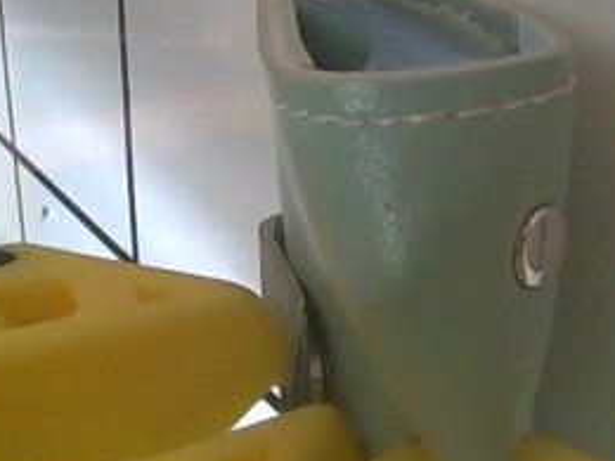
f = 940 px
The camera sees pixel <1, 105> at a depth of 33cm.
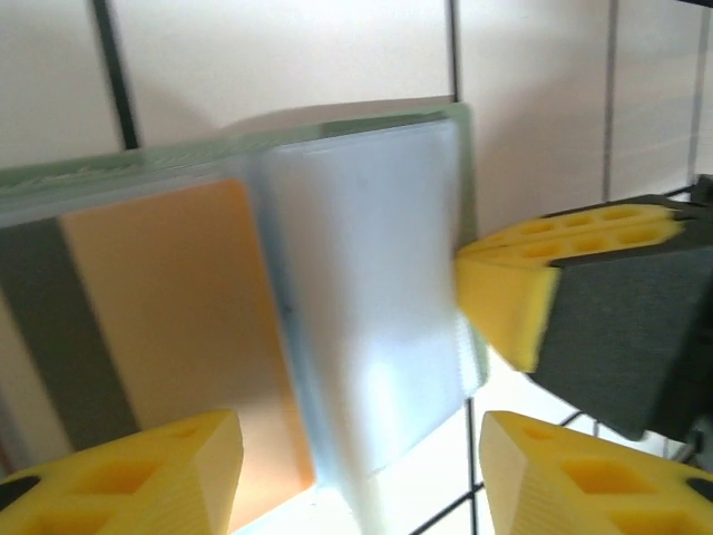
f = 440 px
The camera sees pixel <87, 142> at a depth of 9cm.
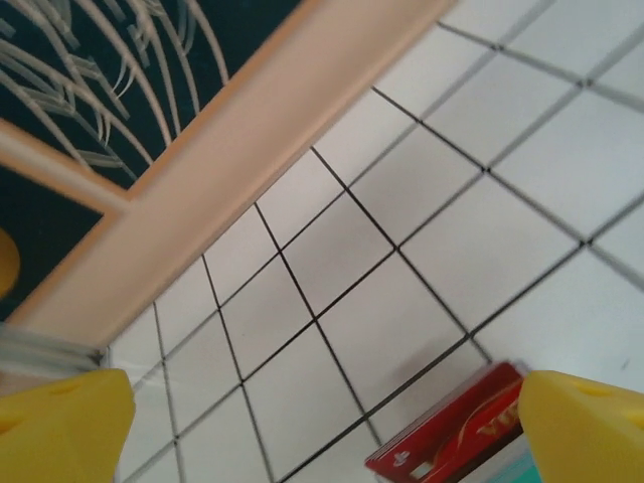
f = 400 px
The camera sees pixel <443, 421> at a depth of 20cm.
